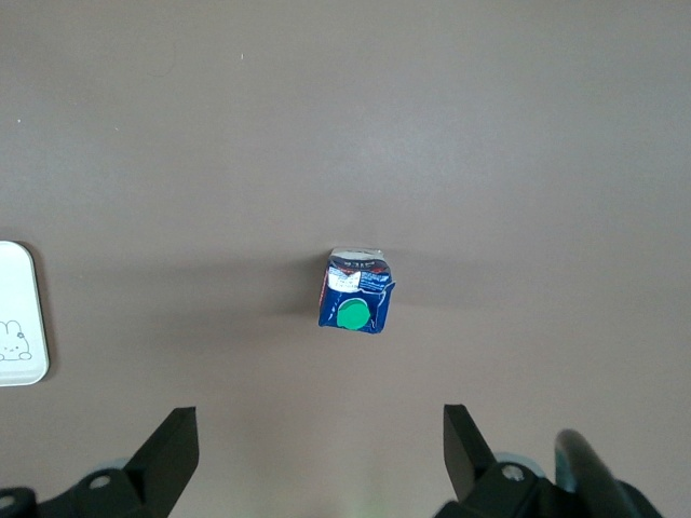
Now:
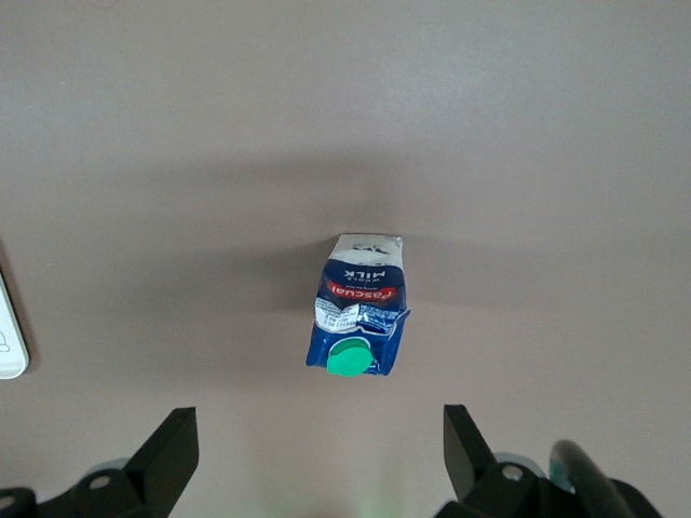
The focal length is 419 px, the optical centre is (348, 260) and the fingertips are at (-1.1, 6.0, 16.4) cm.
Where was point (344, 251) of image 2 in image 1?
[341, 252]
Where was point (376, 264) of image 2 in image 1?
[366, 259]
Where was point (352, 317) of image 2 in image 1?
[355, 281]
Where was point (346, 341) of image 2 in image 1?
[350, 301]
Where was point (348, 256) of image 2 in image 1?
[344, 254]
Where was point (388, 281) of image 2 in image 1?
[377, 266]
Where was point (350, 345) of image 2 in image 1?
[354, 303]
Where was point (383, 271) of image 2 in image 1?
[373, 261]
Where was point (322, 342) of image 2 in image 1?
[333, 304]
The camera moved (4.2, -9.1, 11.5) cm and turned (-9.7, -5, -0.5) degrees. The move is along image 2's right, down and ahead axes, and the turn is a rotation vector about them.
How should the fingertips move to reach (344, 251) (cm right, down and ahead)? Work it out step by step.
In image 1: (341, 252)
Lens distortion: small
Without the rotation = (341, 252) rotated by (9.7, 5, 0.5) degrees = (378, 180)
Parallax in y = 180 − 251 = -71 px
Pixels from centre = 180 − 260 = -80 px
Depth = (focal length × move down − pixels from centre × move ahead) / parallax = (419 × (-9.1) − (-80) × 11.5) / (-71) = (-3812.9 − (-920)) / (-71) = -2892.9 / (-71) = 40.7 cm
Right of the camera = (x − centre x) × depth / focal length = (344 − 348) × 40.7 / 419 = -0.4 cm
Down from the camera = (y − centre y) × depth / focal length = (251 − 260) × 40.7 / 419 = -0.9 cm
Offset = (right, down, depth) − fingertips = (-0.4, -0.9, 40.7) − (-1.1, 6.0, 16.4) = (0.7, -6.9, 24.3) cm
If I closed now, would that point be between the fingertips? no
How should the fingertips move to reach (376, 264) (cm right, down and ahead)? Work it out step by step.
In image 1: (366, 259)
Lens distortion: small
Without the rotation = (366, 259) rotated by (9.7, 5, 0.5) degrees = (404, 187)
Parallax in y = 187 − 264 = -77 px
Pixels from centre = 187 − 260 = -73 px
Depth = (focal length × move down − pixels from centre × move ahead) / parallax = (419 × (-9.1) − (-73) × 11.5) / (-77) = (-3812.9 − (-839.5)) / (-77) = -2973.4 / (-77) = 38.6 cm
Right of the camera = (x − centre x) × depth / focal length = (376 − 348) × 38.6 / 419 = 2.6 cm
Down from the camera = (y − centre y) × depth / focal length = (264 − 260) × 38.6 / 419 = 0.4 cm
Offset = (right, down, depth) − fingertips = (2.6, 0.4, 38.6) − (-1.1, 6.0, 16.4) = (3.7, -5.6, 22.2) cm
If I closed now, would that point be between the fingertips? no
